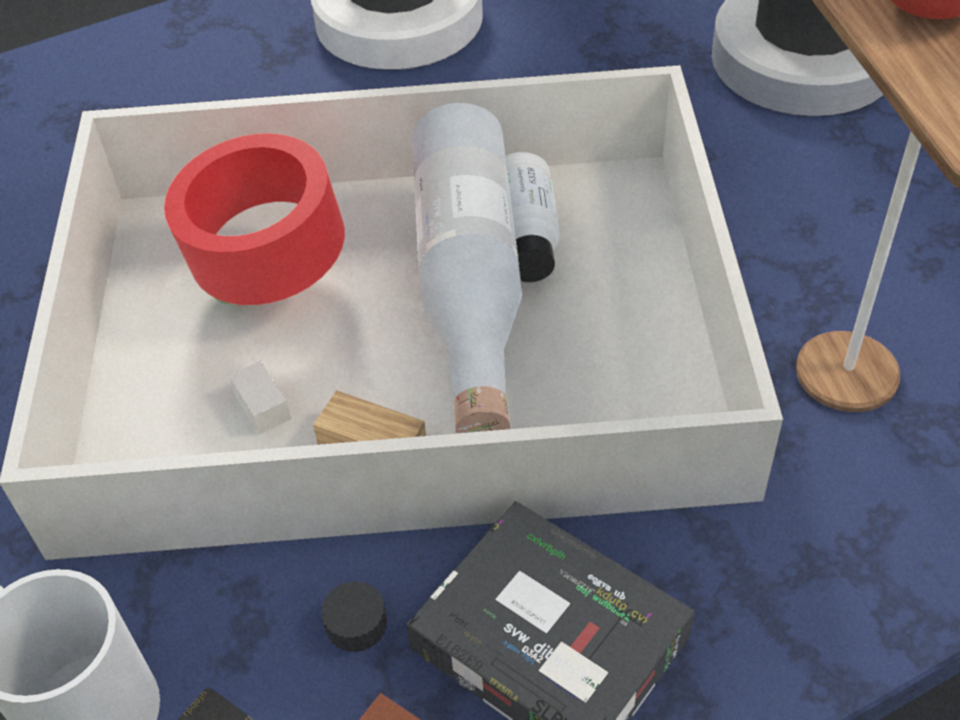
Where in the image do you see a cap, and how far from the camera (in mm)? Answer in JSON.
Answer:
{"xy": [354, 616], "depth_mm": 628}

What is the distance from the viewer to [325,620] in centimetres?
62.7

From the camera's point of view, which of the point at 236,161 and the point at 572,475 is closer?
the point at 572,475

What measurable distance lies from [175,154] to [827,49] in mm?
469

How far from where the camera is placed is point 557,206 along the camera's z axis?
2.757ft

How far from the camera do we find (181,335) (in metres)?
0.78

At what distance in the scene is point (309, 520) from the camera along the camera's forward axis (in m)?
0.67

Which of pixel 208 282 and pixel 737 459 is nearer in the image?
pixel 737 459

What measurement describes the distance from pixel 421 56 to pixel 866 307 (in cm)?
41.9

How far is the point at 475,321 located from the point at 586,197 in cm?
19.7

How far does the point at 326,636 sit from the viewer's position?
25.17 inches

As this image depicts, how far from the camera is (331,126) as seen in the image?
0.83 meters

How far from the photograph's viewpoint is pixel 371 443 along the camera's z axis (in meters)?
0.63

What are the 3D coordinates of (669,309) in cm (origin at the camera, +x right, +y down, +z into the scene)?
(12.0, -3.2, 77.4)

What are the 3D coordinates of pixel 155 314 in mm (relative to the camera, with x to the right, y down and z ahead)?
(-210, -29, 790)

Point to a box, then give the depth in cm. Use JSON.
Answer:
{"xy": [549, 625], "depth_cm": 60.7}

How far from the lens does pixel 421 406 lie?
732mm

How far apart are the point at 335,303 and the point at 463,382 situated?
0.15m

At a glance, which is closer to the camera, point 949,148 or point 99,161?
point 949,148
